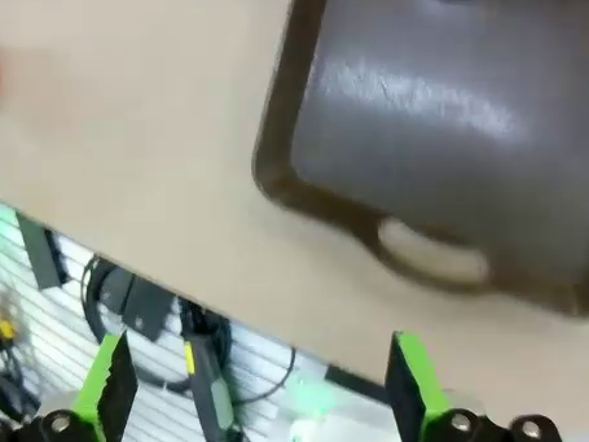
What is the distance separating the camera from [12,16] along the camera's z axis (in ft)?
1.384

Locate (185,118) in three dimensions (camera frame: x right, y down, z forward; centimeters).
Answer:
(-9.0, -8.6, 38.0)

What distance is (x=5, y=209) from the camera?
26.73 inches

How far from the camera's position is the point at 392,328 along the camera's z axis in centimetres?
36.2

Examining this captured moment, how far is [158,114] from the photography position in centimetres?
38.7

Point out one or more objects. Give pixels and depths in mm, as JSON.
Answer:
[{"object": "tray", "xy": [455, 136], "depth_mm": 313}]

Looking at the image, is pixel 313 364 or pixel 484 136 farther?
pixel 313 364

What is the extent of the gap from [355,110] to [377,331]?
0.172 m

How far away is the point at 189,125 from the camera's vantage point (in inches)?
14.97

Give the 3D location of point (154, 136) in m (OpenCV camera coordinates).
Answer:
(-0.121, -0.074, 0.393)

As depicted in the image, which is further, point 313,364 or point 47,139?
point 313,364

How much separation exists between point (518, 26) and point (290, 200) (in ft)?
0.682

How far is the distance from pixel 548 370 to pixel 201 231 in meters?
0.313

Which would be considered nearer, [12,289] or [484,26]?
[484,26]

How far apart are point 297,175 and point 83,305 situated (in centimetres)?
44.8

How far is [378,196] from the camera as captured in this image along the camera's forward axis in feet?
1.121

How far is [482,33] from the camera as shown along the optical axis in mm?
291

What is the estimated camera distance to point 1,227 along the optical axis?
689 mm
